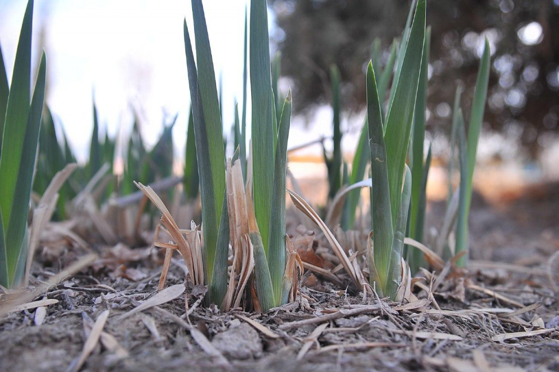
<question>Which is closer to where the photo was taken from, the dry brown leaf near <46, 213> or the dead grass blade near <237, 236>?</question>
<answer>the dead grass blade</answer>
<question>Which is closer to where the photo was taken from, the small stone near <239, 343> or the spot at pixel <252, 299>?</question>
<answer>the small stone near <239, 343></answer>
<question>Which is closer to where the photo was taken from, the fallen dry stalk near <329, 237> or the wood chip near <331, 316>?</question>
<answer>the wood chip</answer>
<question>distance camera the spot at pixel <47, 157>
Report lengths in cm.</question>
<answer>60.0 cm</answer>
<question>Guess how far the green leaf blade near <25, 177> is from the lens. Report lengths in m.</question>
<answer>0.355 m</answer>
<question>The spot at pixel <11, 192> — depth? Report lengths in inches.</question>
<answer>14.0 in</answer>
